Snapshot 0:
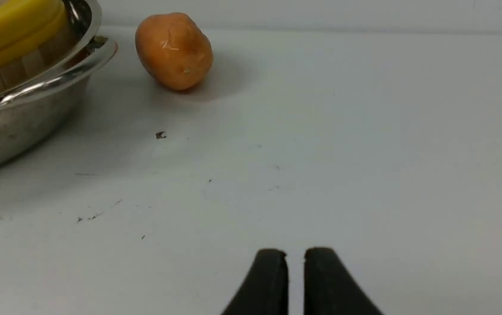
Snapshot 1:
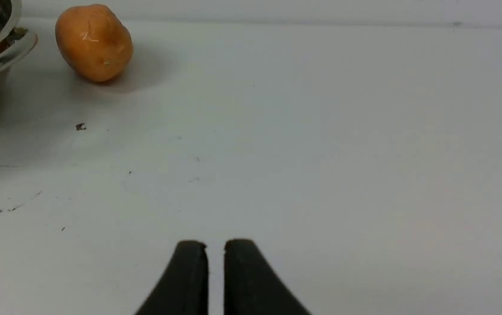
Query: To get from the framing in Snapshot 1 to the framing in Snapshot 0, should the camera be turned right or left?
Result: Left
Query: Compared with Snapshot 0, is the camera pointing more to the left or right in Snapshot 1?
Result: Right
